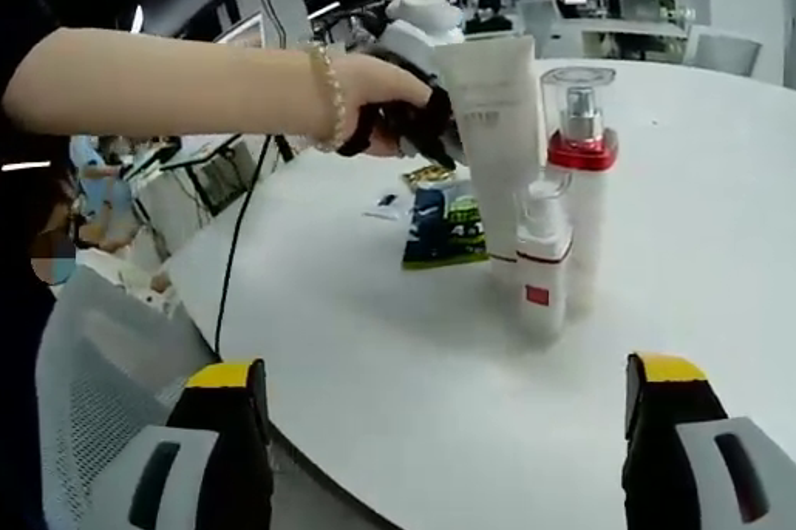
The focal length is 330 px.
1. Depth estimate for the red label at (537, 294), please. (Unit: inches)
~7.3 inches
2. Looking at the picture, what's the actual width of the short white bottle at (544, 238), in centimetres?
~2.6 centimetres
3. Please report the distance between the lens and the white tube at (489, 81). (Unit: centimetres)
~17.5 centimetres
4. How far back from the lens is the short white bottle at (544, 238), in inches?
~6.4 inches
